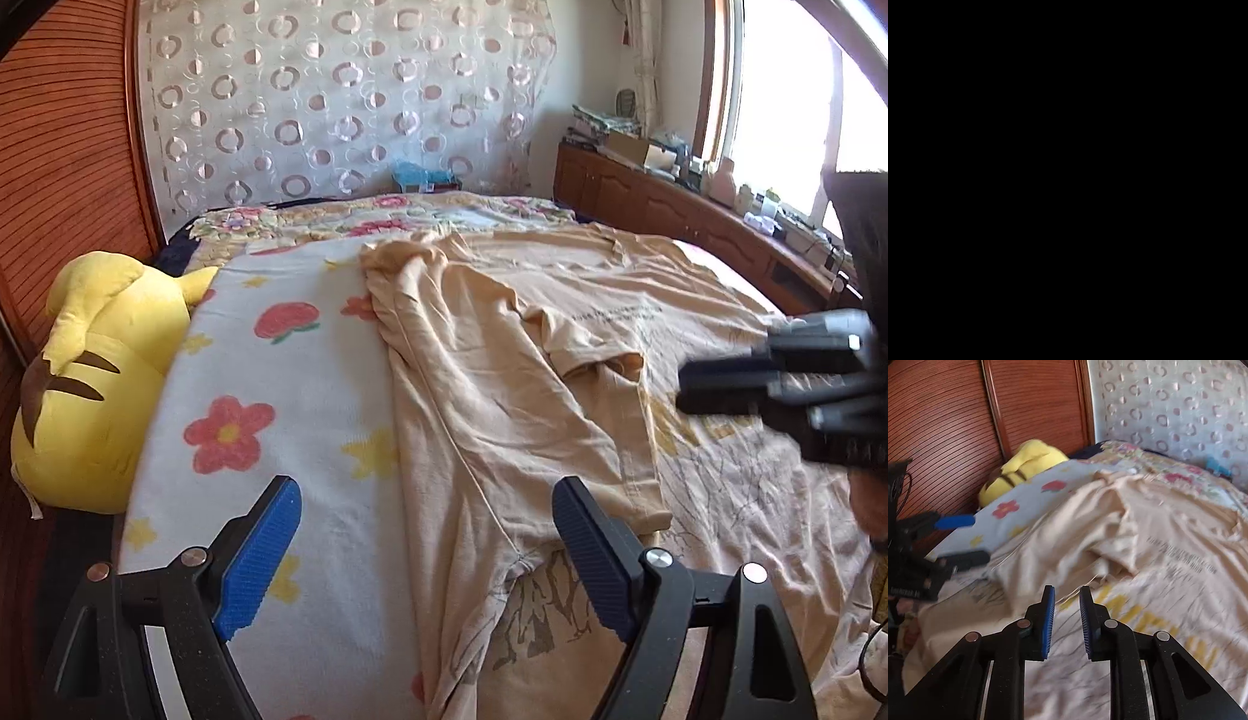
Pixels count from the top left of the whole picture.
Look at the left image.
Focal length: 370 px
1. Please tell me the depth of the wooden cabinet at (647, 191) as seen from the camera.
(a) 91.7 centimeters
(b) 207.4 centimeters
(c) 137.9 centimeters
(c)
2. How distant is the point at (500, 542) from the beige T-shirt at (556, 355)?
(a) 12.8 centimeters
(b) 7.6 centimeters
(a)
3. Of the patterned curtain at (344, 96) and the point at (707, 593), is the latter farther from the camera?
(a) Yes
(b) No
(b)
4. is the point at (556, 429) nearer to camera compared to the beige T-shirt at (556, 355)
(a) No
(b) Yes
(b)
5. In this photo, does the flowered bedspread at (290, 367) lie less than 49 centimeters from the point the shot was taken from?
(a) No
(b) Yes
(b)
